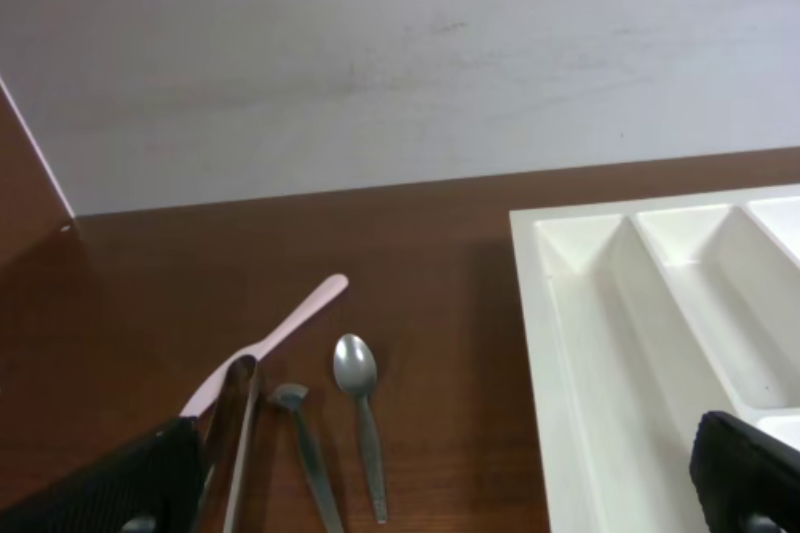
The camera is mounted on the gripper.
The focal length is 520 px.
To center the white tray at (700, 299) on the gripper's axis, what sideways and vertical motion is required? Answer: Right: 0.182 m; down: 0.121 m.
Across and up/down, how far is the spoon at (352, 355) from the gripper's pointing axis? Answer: Left: 0.064 m; down: 0.128 m.
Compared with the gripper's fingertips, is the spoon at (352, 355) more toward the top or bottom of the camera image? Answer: Top.
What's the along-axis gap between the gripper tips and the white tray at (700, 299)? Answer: Around 0.258 m.
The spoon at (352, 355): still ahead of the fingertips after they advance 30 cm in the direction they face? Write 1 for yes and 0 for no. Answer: 0
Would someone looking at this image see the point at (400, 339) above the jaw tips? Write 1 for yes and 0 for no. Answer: 1.
